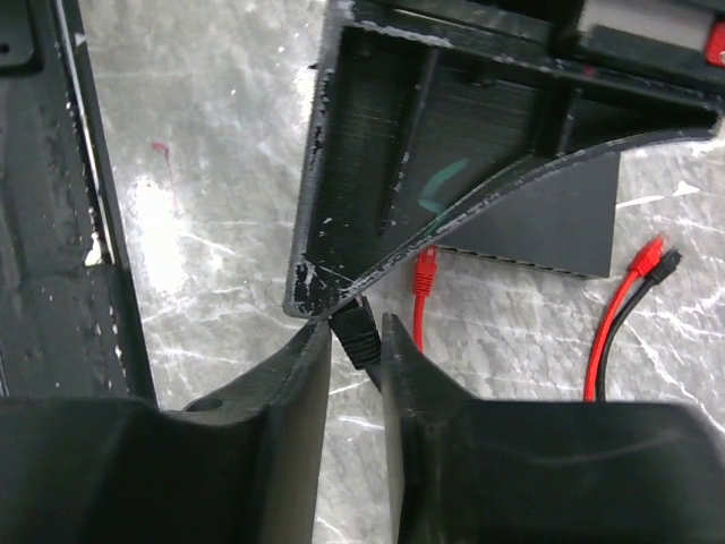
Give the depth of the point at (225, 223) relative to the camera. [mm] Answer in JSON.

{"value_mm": 281}

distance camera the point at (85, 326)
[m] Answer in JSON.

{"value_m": 0.258}

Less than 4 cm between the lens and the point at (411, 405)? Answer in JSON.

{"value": false}

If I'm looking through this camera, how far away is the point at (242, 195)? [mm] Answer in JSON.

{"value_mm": 285}

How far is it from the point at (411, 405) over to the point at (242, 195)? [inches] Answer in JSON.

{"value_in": 9.4}

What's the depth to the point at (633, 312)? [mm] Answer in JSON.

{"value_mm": 338}

